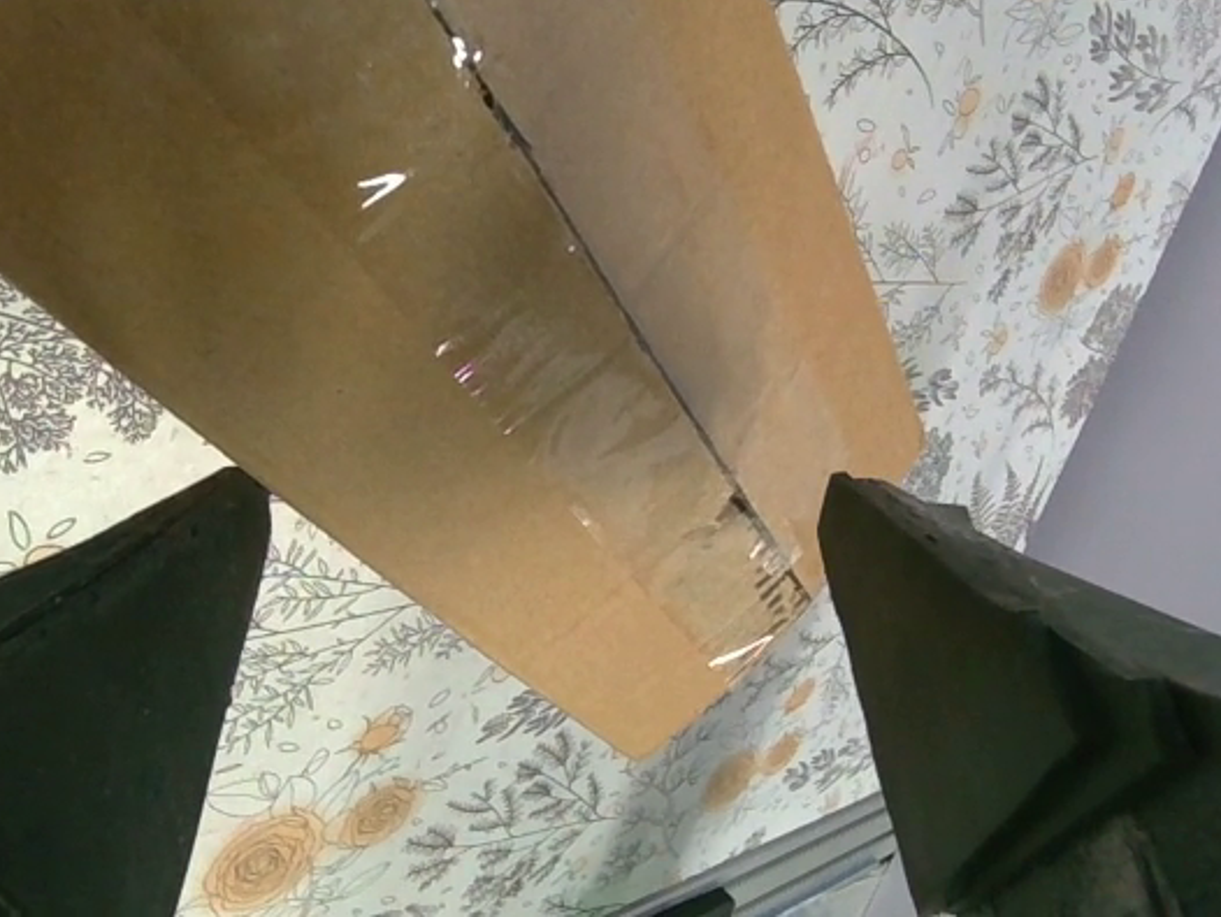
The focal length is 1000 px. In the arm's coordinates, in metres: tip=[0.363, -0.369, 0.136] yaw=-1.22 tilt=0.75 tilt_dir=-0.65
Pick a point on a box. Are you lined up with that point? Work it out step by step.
Box: pixel (321, 75)
Going straight down, the gripper lands at: (547, 496)
Gap right in the image ≈ -0.029 m
Gap up in the image ≈ 0.065 m
Image right, in the arm's axes = (cos(yaw), sin(yaw)) = (cos(-1.22), sin(-1.22)) = (0.344, -0.939)
Image up, in the arm's axes = (-sin(yaw), cos(yaw)) = (0.939, 0.344)
Move = gap right × image right + gap up × image up = -0.029 × (0.344, -0.939) + 0.065 × (0.939, 0.344) = (0.051, 0.050) m
Goal = tip + move = (0.363, -0.369) + (0.051, 0.050) = (0.414, -0.319) m
Length of the move = √(0.051² + 0.050²) = 0.071 m
Lined up (within 0.02 m)? 0.071 ≥ 0.02, so no
